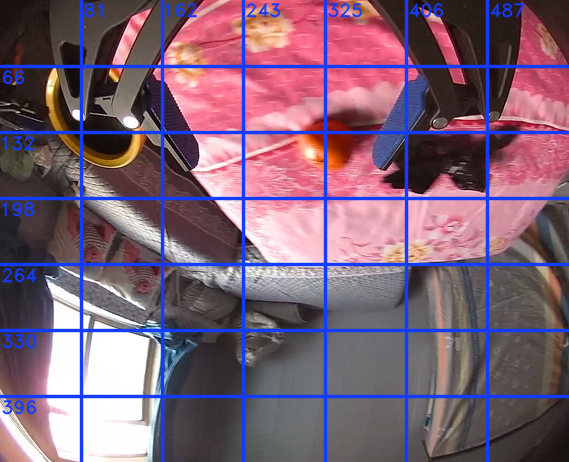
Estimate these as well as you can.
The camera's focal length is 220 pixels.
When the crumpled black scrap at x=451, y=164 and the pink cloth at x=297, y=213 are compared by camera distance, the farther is the pink cloth.
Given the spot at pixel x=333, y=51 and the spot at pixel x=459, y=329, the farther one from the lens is the spot at pixel x=459, y=329.
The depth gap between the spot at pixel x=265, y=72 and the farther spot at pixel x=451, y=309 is seventy-eight centimetres.
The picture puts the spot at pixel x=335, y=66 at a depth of sixteen centimetres.
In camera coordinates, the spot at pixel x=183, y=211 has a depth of ninety centimetres.
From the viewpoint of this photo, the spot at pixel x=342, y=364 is one hundred fifty-three centimetres away.
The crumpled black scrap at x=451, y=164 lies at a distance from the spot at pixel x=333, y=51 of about eighteen centimetres.
